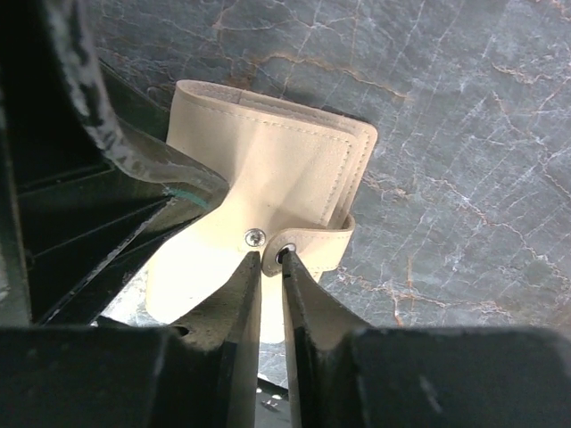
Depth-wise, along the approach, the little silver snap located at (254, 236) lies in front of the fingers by 1 cm.
